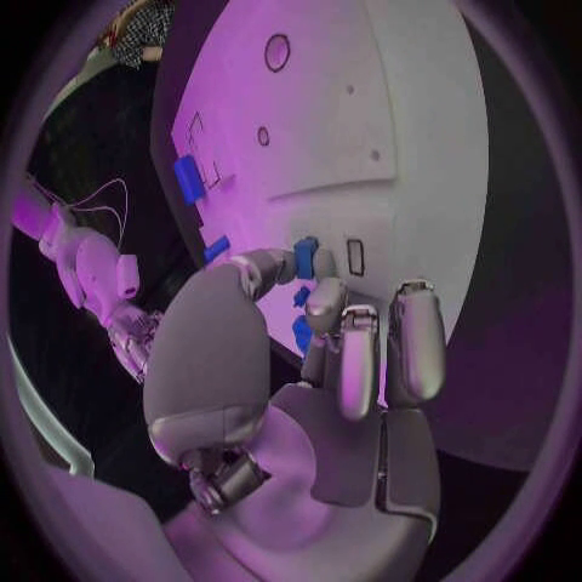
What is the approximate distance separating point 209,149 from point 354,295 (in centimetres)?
19.1

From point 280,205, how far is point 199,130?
12.6cm

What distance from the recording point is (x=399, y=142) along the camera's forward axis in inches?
2.40

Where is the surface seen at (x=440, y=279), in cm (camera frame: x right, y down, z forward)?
(9.3, -0.5, 7.9)

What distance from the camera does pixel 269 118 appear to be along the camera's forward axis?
0.094 m

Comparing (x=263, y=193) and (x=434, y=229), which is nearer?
(x=434, y=229)

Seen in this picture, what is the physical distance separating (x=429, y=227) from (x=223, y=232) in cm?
25.5

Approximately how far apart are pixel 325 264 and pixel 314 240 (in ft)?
0.061

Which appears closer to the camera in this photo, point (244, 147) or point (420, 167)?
point (420, 167)

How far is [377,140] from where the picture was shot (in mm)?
64

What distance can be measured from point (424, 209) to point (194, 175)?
28.0 cm

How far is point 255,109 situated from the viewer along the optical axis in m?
0.097

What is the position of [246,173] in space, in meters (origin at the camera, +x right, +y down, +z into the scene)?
(-0.046, -0.091, 0.142)

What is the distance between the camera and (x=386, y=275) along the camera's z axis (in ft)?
0.337

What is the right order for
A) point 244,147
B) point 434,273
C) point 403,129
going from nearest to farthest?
1. point 403,129
2. point 434,273
3. point 244,147

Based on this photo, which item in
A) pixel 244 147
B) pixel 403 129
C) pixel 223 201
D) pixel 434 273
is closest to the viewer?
pixel 403 129

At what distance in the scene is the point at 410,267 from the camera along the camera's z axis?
91 millimetres

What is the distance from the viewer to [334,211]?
0.350ft

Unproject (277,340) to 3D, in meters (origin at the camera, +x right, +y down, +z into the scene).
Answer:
(-0.035, 0.082, 0.328)

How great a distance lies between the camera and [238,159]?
0.139 meters

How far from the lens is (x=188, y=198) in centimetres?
21.0

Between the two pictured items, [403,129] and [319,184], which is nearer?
[403,129]

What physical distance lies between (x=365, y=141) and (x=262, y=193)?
0.096 m
